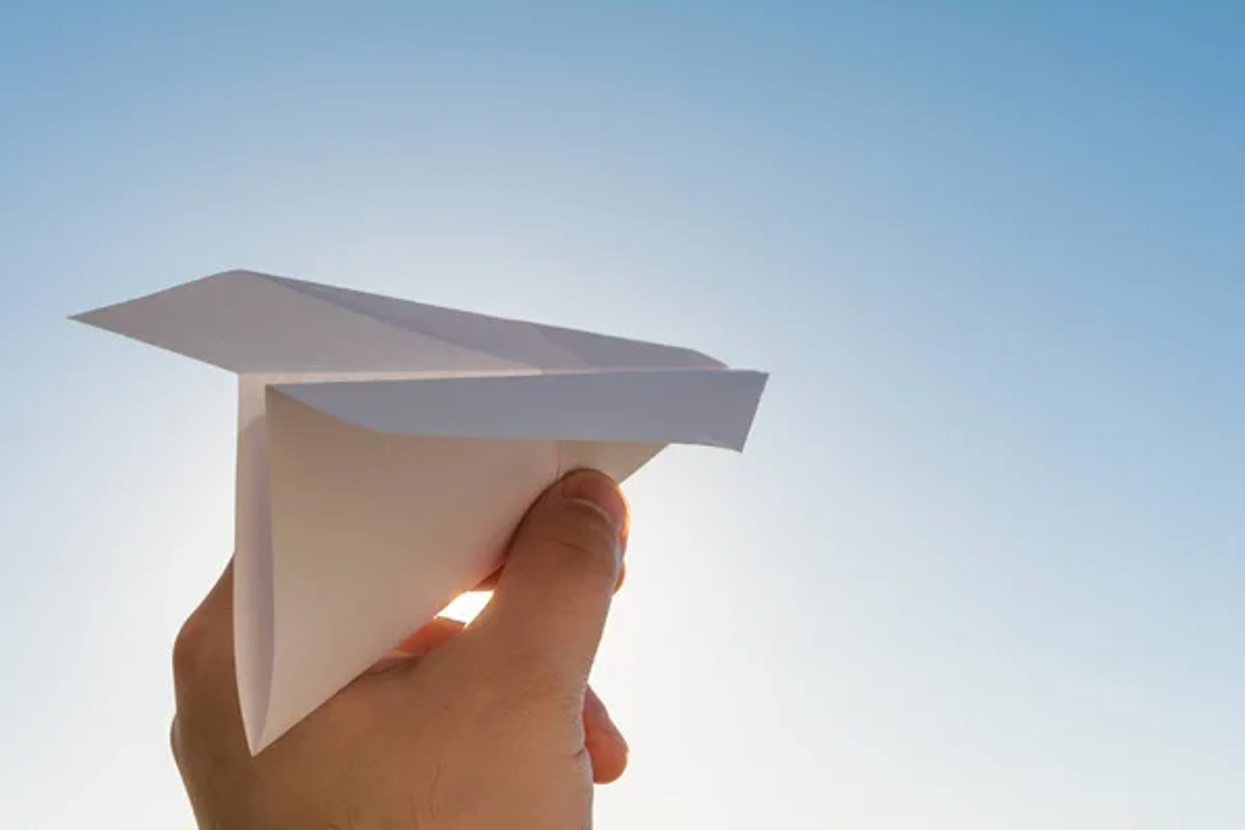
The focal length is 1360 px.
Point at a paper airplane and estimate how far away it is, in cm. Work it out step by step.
Location: (405, 453)
Endpoints: (237, 509), (754, 372)
Size in pixels = sqrt((754 - 237)^2 + (509 - 372)^2) = 535 px
Actual size: about 17.0 cm
Distance = focal length * actual size / size in pixels = 1360 * 17.0 / 535 = 43.2 cm
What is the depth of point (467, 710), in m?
0.45
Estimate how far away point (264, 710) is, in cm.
41.5
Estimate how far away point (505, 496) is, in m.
0.47
